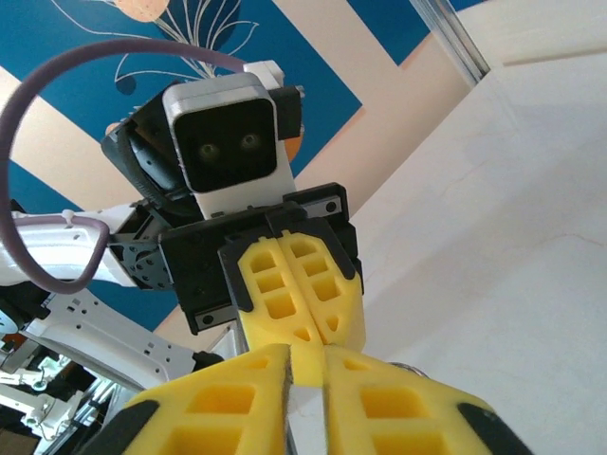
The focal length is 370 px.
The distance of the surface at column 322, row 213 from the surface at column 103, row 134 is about 63 centimeters.
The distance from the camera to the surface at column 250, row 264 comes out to 16 centimeters.
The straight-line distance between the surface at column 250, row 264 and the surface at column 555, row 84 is 64 centimeters.
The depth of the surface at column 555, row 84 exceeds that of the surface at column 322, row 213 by 37 centimeters.
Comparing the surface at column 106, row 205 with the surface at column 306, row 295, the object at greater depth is the surface at column 106, row 205.
